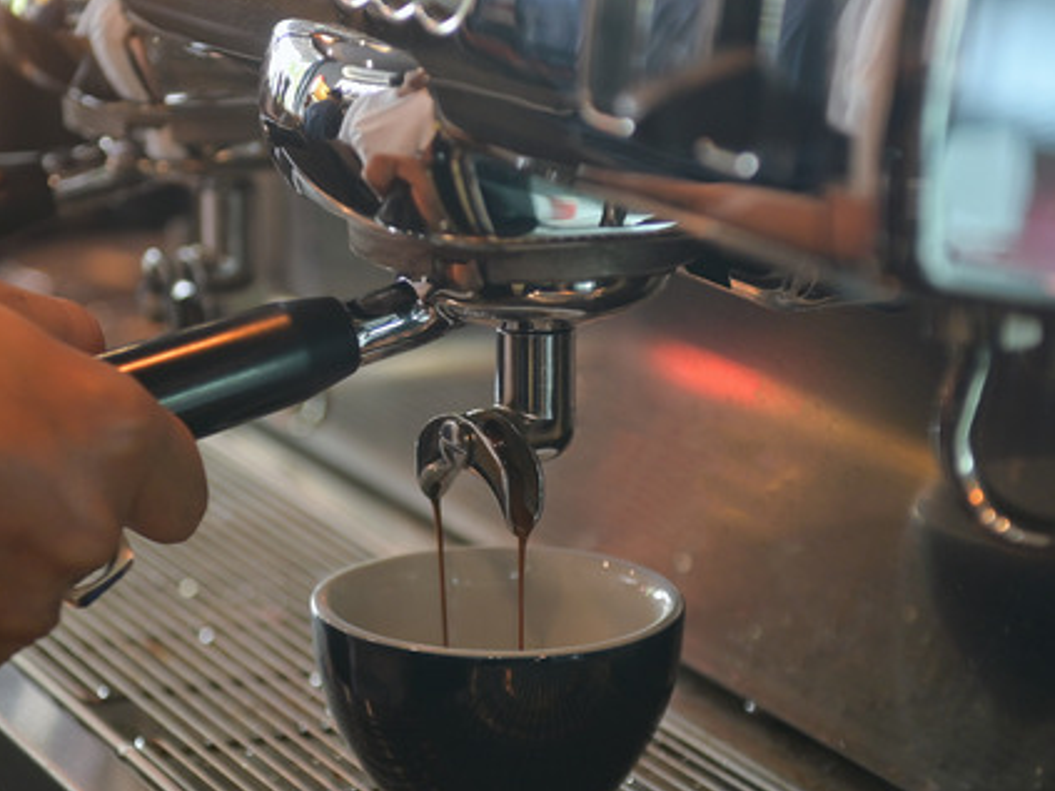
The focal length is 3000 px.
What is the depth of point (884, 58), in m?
0.560
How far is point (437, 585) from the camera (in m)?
0.794
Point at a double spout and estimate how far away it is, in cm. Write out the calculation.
Position in the image: (507, 425)
Endpoints: (437, 502), (564, 323)
Size in the image = √((564 − 437)² + (502 − 323)²) = 219 px
Actual size ≈ 5.4 cm
Depth = focal length × actual size / size in the image = 3000 × 5.4 / 219 = 74.0 cm
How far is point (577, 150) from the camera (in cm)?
63.7
